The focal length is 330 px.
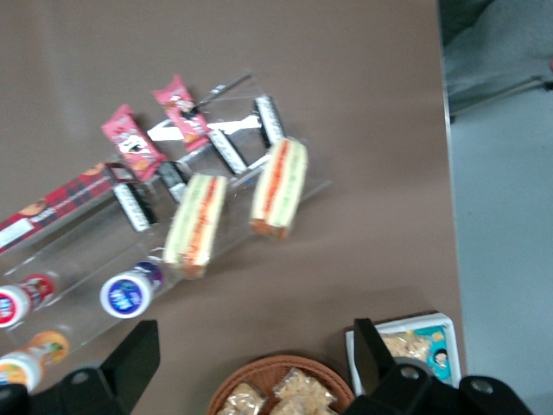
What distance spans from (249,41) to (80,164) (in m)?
0.385

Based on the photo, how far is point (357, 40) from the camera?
627 mm

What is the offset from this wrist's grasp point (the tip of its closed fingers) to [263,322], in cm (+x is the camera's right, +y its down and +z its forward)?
(-2.2, 17.0, 49.7)

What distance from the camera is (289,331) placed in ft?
2.153

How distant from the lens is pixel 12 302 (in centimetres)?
45.0

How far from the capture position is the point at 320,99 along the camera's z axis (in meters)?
0.630

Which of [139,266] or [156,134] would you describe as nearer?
[139,266]

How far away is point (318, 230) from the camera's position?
64.7 cm

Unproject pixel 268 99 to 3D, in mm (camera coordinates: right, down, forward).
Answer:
(-18, -158, 486)

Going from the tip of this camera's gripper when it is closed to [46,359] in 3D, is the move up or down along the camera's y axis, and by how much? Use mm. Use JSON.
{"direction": "down", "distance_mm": 144}

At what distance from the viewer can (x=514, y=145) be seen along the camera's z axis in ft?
4.634

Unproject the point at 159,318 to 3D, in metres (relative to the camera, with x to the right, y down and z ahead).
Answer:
(-0.232, 0.212, 0.636)

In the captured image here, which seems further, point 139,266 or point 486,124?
point 486,124

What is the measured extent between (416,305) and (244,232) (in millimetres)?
379

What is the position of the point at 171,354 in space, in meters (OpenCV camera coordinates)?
(-0.211, 0.284, 0.642)

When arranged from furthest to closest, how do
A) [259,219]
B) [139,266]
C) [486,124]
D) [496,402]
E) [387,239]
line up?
[486,124], [387,239], [139,266], [259,219], [496,402]

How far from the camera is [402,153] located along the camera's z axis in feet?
2.126

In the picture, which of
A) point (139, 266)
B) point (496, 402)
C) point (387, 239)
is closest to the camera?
point (496, 402)

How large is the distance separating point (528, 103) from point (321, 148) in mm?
1285

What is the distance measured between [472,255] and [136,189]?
1.423 metres

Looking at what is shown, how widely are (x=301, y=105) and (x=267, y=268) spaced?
31.7cm

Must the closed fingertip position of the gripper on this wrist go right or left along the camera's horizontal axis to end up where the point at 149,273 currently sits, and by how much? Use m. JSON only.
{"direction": "left", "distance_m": 0.163}

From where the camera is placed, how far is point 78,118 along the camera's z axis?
601 mm

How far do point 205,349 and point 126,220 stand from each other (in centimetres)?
29.1

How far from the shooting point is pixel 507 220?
56.37 inches

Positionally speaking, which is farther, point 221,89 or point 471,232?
point 471,232

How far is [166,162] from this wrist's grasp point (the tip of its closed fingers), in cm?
38.0
